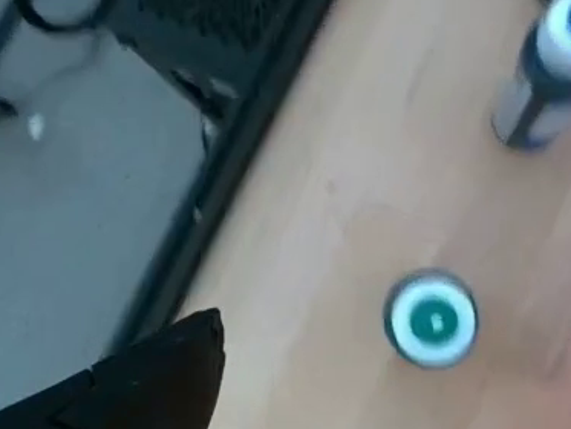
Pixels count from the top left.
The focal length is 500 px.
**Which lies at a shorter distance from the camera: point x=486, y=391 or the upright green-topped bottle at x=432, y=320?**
the upright green-topped bottle at x=432, y=320

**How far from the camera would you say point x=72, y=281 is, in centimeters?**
around 116.0 cm

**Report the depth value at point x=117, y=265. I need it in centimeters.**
around 113.5 cm

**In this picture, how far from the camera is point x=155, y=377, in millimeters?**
around 78 mm

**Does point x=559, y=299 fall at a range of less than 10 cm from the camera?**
no

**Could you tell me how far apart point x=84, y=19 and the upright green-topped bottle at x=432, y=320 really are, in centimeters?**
around 134.5 cm

